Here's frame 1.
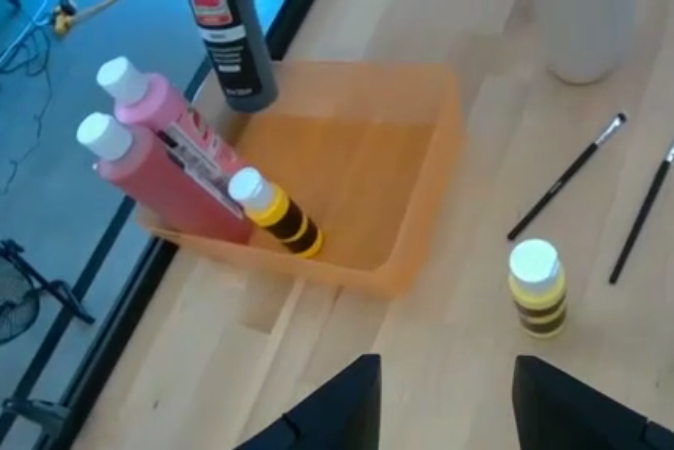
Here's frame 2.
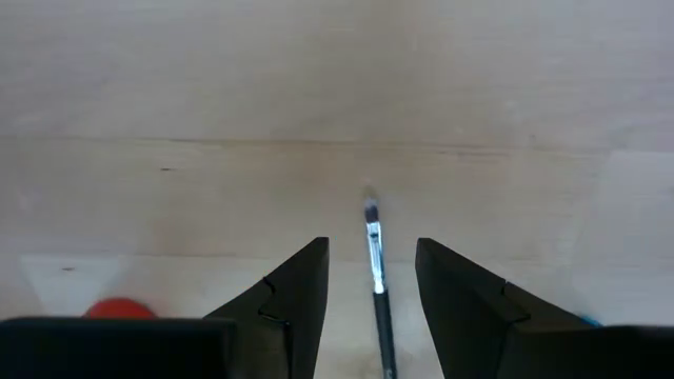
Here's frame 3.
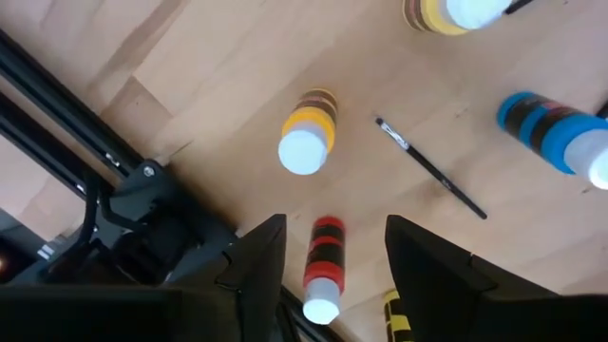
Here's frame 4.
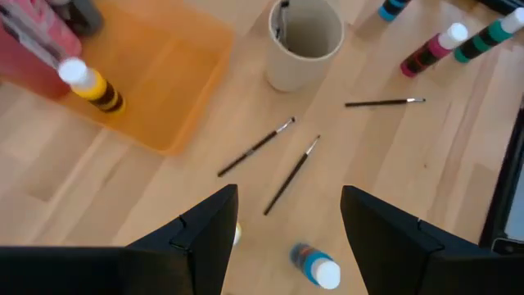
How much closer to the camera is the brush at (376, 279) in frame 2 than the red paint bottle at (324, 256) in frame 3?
12.1 cm

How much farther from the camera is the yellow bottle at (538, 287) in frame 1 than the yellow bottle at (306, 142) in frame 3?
11.8 cm

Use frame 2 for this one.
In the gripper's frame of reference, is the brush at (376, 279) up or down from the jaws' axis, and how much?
2.2 cm down

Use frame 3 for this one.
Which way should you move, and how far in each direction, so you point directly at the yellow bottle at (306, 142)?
1.1 cm left / 1.4 cm up

